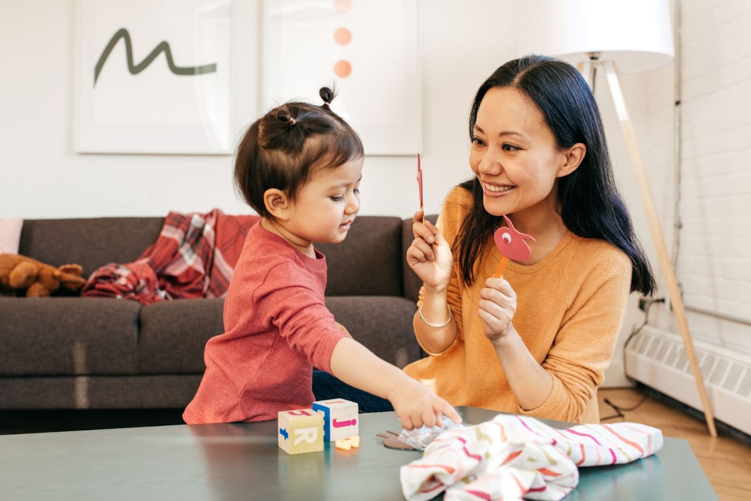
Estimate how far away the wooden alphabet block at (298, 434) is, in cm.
88.6
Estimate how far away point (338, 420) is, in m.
0.929
